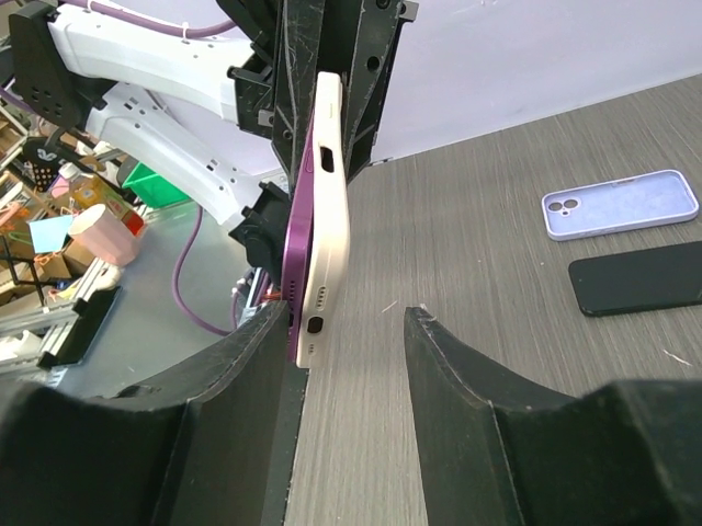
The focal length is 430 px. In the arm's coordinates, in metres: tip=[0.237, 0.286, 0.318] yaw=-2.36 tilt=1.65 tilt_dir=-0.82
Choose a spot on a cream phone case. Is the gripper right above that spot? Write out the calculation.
Cream phone case: pixel (325, 282)
Where the gripper would land: (344, 314)
Gap right in the picture ≈ -0.001 m
Gap up in the picture ≈ 0.001 m
Picture right, in the arm's axes = (cos(yaw), sin(yaw)) = (cos(-2.36), sin(-2.36)) = (-0.710, -0.704)
Picture up, in the arm's axes = (-sin(yaw), cos(yaw)) = (0.704, -0.710)
Move = gap right · picture right + gap up · picture up = -0.001 · (-0.710, -0.704) + 0.001 · (0.704, -0.710) = (0.001, 0.000) m
Target = tip + move = (0.237, 0.286) + (0.001, 0.000) = (0.238, 0.286) m
Distance to move = √(0.001² + 0.000²) = 0.001 m
Lined up (within 0.02 m)? 0.001 < 0.02, so yes
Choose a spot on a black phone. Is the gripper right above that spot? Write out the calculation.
Black phone: pixel (652, 278)
Where the gripper would land: (344, 314)
Gap right in the picture ≈ 0.218 m
Gap up in the picture ≈ 0.195 m
Picture right, in the arm's axes = (cos(yaw), sin(yaw)) = (cos(-2.36), sin(-2.36)) = (-0.710, -0.704)
Picture up, in the arm's axes = (-sin(yaw), cos(yaw)) = (0.704, -0.710)
Move = gap right · picture right + gap up · picture up = 0.218 · (-0.710, -0.704) + 0.195 · (0.704, -0.710) = (-0.018, -0.292) m
Target = tip + move = (0.237, 0.286) + (-0.018, -0.292) = (0.219, -0.006) m
Distance to move = √((-0.018)² + (-0.292)²) = 0.293 m
Lined up (within 0.02 m)? 0.293 ≥ 0.02, so no
